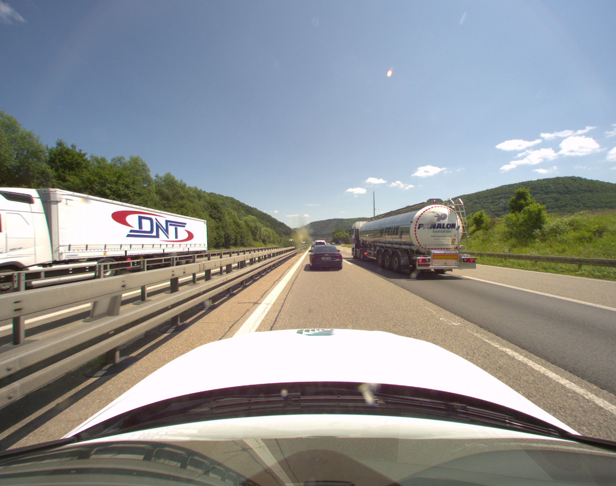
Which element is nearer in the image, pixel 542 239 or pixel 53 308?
pixel 53 308

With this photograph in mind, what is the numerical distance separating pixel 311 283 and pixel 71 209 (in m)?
11.3

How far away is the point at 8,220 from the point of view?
9.83 m

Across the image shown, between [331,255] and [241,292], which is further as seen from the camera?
[331,255]

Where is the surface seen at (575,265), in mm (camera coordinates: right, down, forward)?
(12258, 1108, 10750)

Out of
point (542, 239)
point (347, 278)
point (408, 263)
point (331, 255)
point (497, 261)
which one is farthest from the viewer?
point (542, 239)

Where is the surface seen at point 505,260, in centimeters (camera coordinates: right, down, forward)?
(1184, 116, 1414)

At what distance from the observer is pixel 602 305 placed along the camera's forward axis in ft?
17.4

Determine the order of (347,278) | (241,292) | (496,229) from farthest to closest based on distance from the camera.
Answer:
1. (496,229)
2. (347,278)
3. (241,292)

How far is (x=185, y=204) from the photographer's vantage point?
46923 mm

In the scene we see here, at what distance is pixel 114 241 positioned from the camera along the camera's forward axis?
1230 cm

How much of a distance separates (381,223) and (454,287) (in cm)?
709

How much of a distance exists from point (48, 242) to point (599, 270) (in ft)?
73.6

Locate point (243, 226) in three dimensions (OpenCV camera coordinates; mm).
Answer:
(-23428, -5023, 78208)

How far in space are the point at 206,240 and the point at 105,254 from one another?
11281 mm

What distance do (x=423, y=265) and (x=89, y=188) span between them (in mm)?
37293

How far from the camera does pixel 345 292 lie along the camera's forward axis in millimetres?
6962

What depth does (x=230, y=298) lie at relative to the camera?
649cm

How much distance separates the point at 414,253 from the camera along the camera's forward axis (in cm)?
1072

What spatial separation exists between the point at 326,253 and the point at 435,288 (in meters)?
5.79

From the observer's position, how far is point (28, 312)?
73.9 inches

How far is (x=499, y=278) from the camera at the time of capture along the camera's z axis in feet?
31.3

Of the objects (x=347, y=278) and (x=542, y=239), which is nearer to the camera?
(x=347, y=278)
